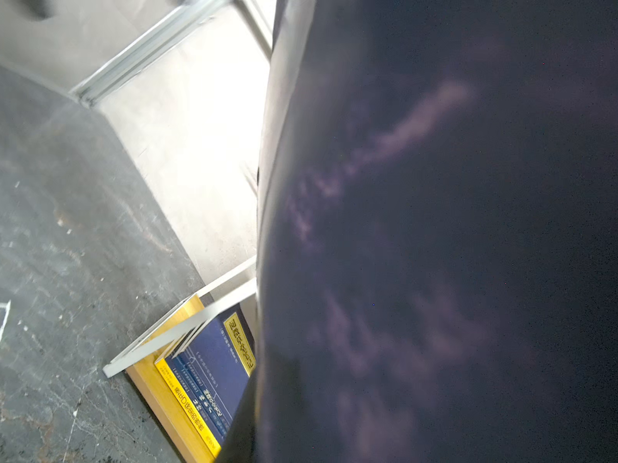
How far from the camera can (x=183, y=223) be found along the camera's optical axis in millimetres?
605

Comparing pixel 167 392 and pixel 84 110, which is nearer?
pixel 167 392

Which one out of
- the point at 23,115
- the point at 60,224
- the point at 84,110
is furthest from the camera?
the point at 84,110

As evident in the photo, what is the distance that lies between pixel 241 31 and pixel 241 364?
0.66 meters

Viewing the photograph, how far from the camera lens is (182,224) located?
0.60m

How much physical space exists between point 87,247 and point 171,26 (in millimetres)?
510

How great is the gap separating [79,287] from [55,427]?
0.14m

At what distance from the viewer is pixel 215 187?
23.92 inches

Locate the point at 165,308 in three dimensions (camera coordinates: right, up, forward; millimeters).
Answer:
(-248, -125, 424)

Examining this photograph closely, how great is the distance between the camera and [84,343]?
0.27 meters

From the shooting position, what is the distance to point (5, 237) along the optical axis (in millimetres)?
245

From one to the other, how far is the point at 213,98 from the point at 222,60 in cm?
8.4

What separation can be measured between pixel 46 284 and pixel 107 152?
33.9cm

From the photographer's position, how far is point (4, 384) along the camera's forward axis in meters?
0.19

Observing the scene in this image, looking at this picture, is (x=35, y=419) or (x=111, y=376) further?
(x=111, y=376)

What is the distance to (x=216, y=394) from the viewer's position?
317 millimetres

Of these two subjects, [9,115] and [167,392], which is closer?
[167,392]

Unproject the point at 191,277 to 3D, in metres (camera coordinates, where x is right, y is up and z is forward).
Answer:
(-0.263, -0.097, 0.555)

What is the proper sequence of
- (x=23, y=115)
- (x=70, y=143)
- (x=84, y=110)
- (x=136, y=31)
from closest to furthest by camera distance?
(x=23, y=115) < (x=70, y=143) < (x=84, y=110) < (x=136, y=31)

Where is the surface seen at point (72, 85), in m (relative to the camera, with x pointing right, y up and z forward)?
(-0.536, 0.311, 0.536)

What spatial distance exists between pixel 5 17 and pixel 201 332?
57.8 centimetres

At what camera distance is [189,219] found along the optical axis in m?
0.61

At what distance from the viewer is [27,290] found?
24.0cm
